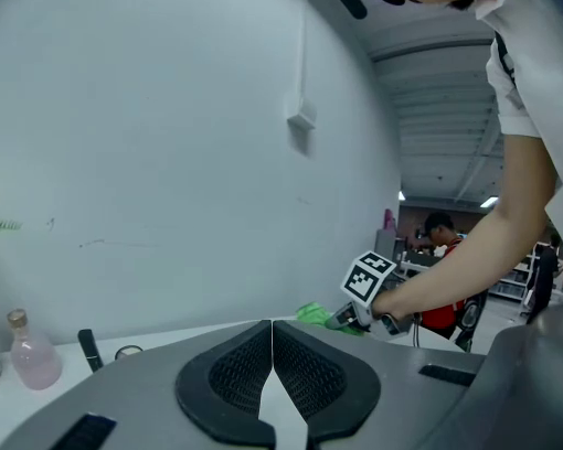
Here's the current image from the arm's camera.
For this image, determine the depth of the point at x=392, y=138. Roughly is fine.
1.42 m

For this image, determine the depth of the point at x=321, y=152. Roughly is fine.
0.57 m

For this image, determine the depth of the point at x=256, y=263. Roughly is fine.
0.41 m

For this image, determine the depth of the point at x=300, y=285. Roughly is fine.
0.56 m

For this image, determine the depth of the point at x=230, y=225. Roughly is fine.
0.35 m

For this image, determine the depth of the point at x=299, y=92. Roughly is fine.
0.46 m

